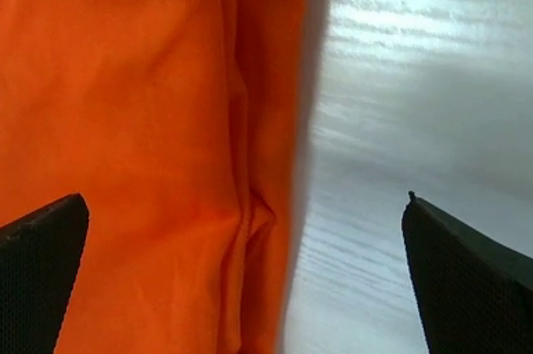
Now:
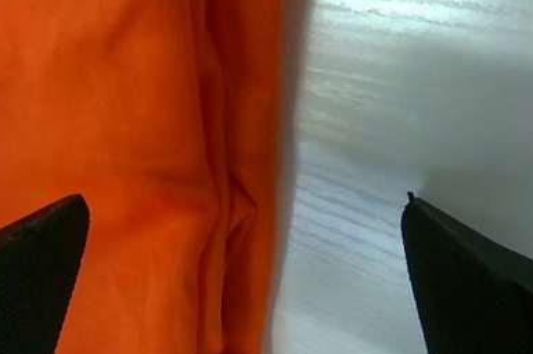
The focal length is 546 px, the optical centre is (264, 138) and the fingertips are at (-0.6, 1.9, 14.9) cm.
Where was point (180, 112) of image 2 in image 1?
[212, 127]
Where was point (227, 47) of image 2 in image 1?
[252, 73]
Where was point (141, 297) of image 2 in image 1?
[167, 299]
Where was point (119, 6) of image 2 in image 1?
[162, 36]
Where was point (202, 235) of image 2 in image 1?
[225, 241]
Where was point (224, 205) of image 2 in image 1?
[246, 213]
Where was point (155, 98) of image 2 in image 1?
[191, 115]
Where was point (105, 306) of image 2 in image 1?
[131, 308]
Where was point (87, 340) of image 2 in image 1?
[113, 341]
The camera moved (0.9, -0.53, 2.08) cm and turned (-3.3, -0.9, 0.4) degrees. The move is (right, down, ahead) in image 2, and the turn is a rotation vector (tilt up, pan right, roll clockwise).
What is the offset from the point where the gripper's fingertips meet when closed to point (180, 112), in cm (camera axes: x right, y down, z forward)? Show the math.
Match in image 1: (212, 127)
Lens distortion: small
Without the rotation = (212, 127) rotated by (3.3, 0.9, -0.4) degrees = (220, 96)
Parallax in x = 220 - 180 = 40 px
Pixels from centre = 220 - 264 = -44 px
Depth = (focal length * move right - pixels from centre * move ahead) / parallax = (546 * 0.9 - (-44) * 2.08) / 40 = (491.4 - (-91.52)) / 40 = 582.92 / 40 = 14.6 cm
Right of the camera = (x - centre x) * depth / focal length = (180 - 264) * 14.6 / 546 = -2.2 cm
Down from the camera = (y - centre y) * depth / focal length = (112 - 138) * 14.6 / 546 = -0.7 cm
Offset = (right, down, depth) - fingertips = (-2.2, -0.7, 14.6) - (-0.6, 1.9, 14.9) = (-1.6, -2.6, -0.3) cm
Between the fingers? no
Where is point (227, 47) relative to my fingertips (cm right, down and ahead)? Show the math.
Match in image 1: (252, 73)
Lens distortion: small
Without the rotation = (252, 73) rotated by (3.3, 0.9, -0.4) degrees = (260, 41)
Parallax in x = 260 - 227 = 33 px
Pixels from centre = 260 - 264 = -4 px
Depth = (focal length * move right - pixels from centre * move ahead) / parallax = (546 * 0.9 - (-4) * 2.08) / 33 = (491.4 - (-8.32)) / 33 = 499.72 / 33 = 15.1 cm
Right of the camera = (x - centre x) * depth / focal length = (227 - 264) * 15.1 / 546 = -1.0 cm
Down from the camera = (y - centre y) * depth / focal length = (47 - 138) * 15.1 / 546 = -2.5 cm
Offset = (right, down, depth) - fingertips = (-1.0, -2.5, 15.1) - (-0.6, 1.9, 14.9) = (-0.4, -4.4, 0.2) cm
Between the fingers? no
